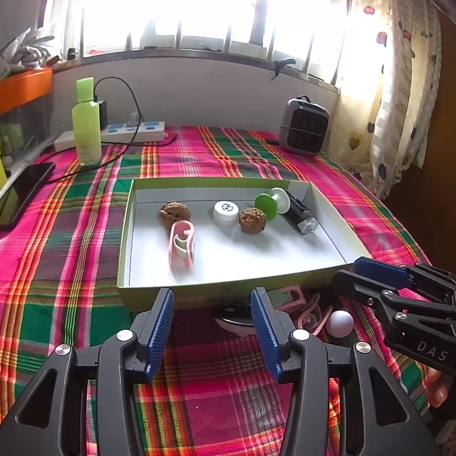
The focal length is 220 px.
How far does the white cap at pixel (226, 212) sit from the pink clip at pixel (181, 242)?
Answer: I get 62 millimetres.
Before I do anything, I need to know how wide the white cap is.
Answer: About 27 millimetres across.
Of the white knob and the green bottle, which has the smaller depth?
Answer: It's the white knob.
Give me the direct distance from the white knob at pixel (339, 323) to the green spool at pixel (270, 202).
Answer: Looks like 149 millimetres.
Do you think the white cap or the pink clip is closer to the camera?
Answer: The pink clip is the nearer one.
